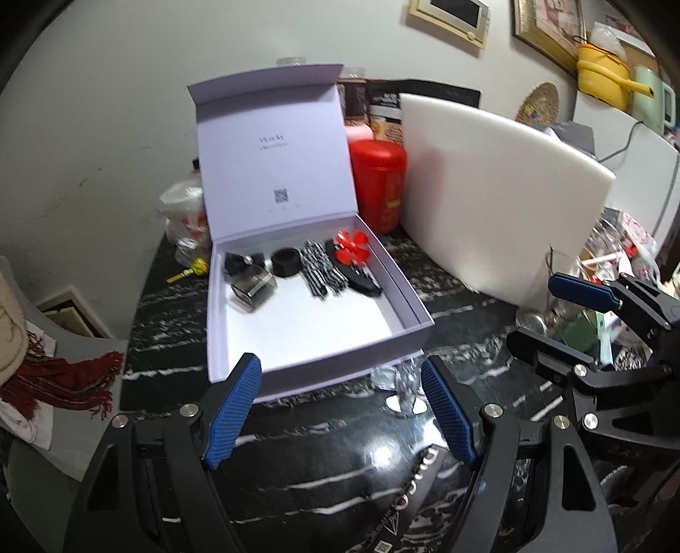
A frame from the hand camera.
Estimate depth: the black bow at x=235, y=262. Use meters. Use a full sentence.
Seen from the camera, the black bow at x=235, y=262 lies at a depth of 0.339 m.
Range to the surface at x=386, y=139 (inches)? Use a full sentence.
In camera coordinates, the surface at x=386, y=139 has a depth of 16.7 in.
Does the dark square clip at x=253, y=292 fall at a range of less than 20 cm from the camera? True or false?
false
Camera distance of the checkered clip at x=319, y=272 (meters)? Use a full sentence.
The range from the camera to the checkered clip at x=319, y=272 is 0.350 m.
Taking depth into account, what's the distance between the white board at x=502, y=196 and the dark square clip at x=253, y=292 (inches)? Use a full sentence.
In the real scene, the white board at x=502, y=196 and the dark square clip at x=253, y=292 are separated by 13.1 in, point to point.
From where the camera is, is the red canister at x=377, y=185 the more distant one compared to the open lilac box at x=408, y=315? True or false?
true
